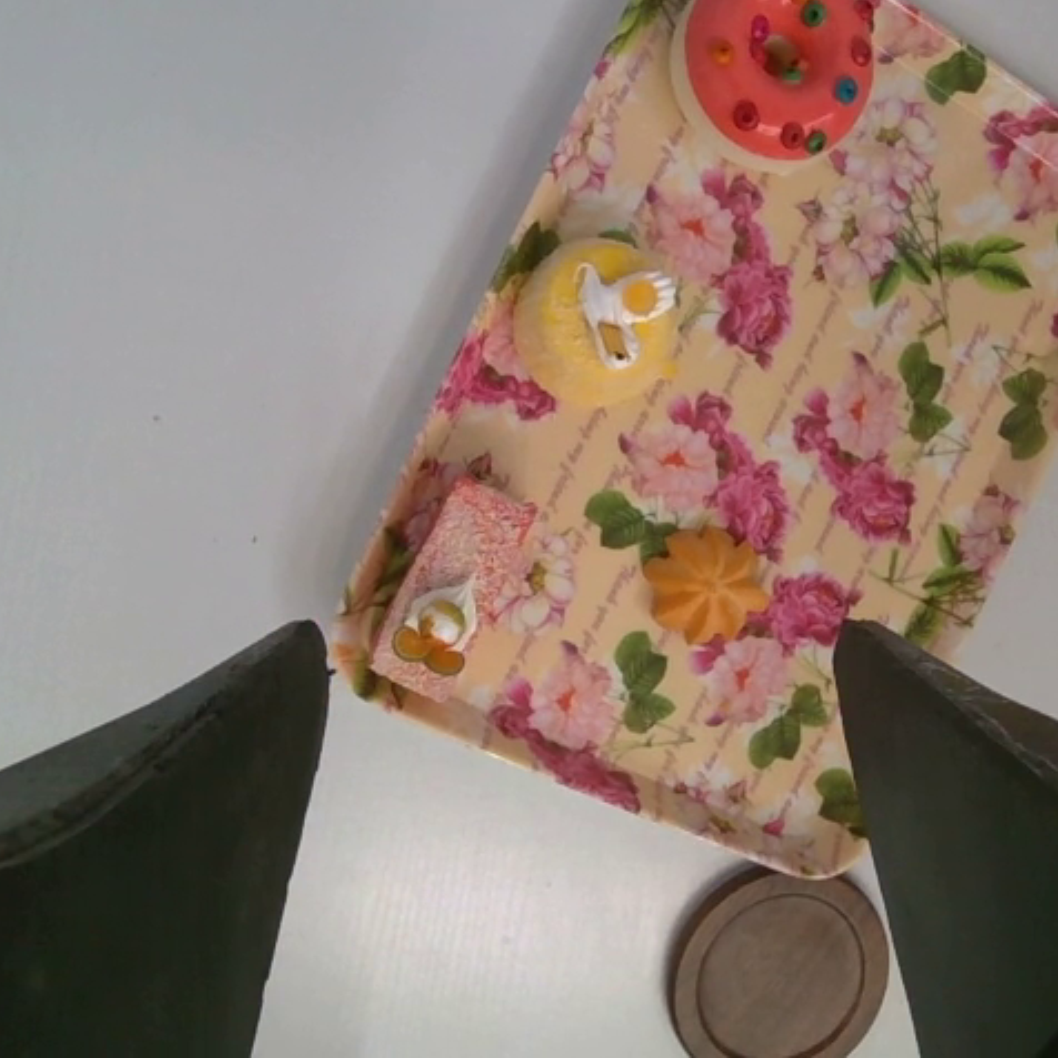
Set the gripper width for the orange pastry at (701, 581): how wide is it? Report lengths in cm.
Approx. 3.9 cm
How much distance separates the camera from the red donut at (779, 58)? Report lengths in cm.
Approx. 30.4 cm
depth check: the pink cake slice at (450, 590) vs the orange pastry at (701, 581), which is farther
The orange pastry
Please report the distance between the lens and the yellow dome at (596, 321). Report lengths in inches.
Approx. 11.6 in
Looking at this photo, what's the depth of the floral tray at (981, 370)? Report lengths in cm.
Approx. 36.2 cm
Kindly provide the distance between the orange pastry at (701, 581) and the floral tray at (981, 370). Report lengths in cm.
Approx. 13.9 cm
